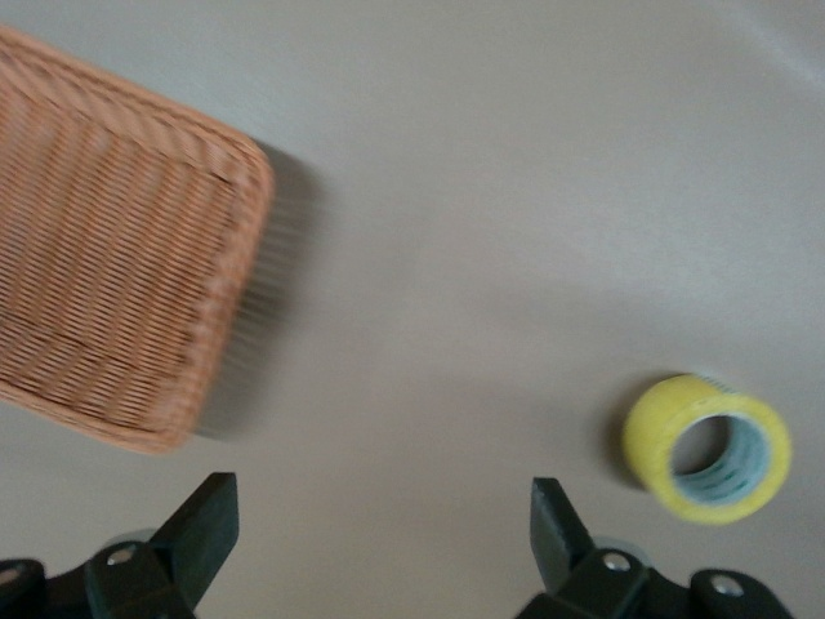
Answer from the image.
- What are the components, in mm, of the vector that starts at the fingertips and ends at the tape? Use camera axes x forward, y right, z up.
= (232, 251, -82)
